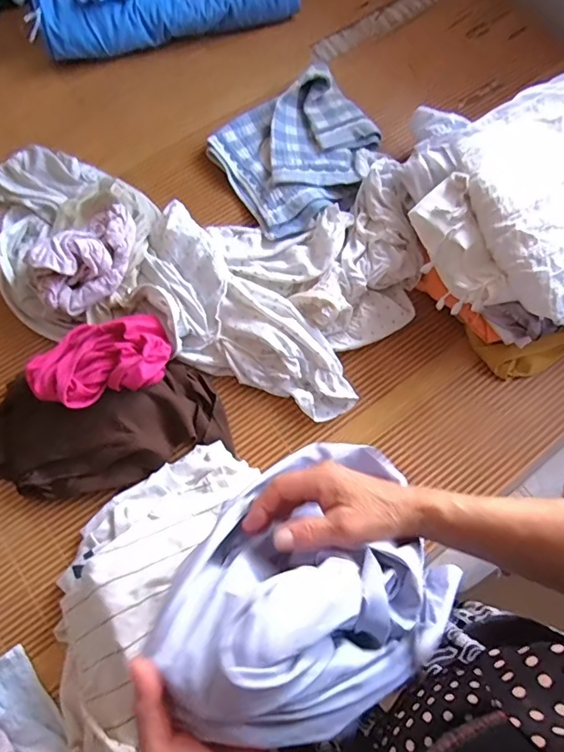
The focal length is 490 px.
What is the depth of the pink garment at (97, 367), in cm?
63.9
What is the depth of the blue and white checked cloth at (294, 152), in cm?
81.0
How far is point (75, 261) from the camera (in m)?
0.649
